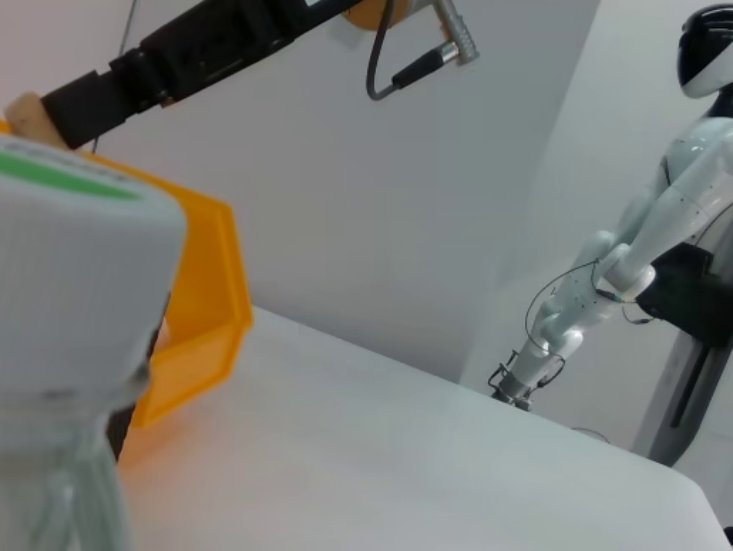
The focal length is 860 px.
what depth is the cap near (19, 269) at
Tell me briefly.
Estimated at 7.0 cm.
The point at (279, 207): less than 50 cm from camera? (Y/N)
N
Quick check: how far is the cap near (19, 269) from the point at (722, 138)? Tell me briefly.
roughly 184.1 cm
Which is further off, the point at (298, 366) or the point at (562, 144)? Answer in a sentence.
The more distant is the point at (562, 144).
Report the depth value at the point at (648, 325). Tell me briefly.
Depth: 218.0 cm.
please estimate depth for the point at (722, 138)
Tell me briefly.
Roughly 174.1 cm.
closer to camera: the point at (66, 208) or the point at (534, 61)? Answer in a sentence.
The point at (66, 208) is closer.
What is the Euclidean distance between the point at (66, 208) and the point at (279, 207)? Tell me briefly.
About 73.8 cm, straight-line.
